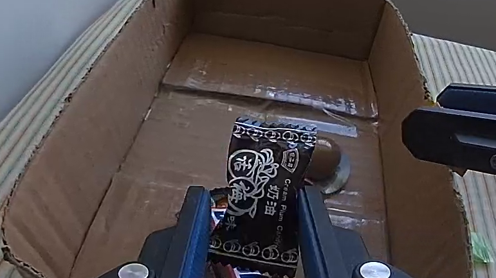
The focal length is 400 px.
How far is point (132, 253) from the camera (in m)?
0.17
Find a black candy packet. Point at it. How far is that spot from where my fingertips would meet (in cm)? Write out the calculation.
Where the fingertips would meet: at (252, 199), depth ≈ 13.1 cm
Black candy packet: at (269, 155), depth ≈ 12.6 cm
Forward = object depth − fingertip depth = 12.6 − 13.1 = -0.5 cm
Right of the fingertips ≈ 0.6 cm
Down from the fingertips ≈ -1.6 cm
Total distance = √(forward² + right² + down²) = √((-0.5)² + 0.6² + (-1.6)²) = 1.8 cm
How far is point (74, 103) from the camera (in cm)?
17.2
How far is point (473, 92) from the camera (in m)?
0.14
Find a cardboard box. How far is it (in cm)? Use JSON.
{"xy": [220, 45], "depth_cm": 32.0}
